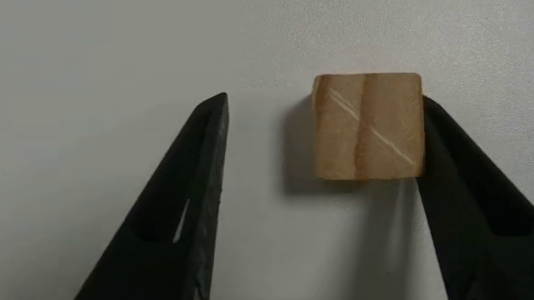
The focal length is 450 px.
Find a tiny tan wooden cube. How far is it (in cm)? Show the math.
Position in the image: (367, 104)
Edges: (316, 128), (423, 124)
Size in the image = √((423 - 316)² + (128 - 124)²) = 107 px
True size ≈ 2.5 cm
Distance from the camera = focal length · true size / size in the image = 450 · 2.5 / 107 = 10.5 cm
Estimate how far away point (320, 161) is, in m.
0.104
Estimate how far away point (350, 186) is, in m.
0.128
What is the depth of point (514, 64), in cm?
13.0
